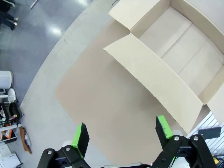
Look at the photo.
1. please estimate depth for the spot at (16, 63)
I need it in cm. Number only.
217.0
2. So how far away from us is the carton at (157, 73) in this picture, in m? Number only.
0.350
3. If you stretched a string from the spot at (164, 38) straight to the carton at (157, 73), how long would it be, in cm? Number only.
21.0
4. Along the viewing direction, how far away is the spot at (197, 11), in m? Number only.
0.333
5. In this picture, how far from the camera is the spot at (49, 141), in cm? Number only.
180.5
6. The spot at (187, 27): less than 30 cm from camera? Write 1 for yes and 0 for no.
0
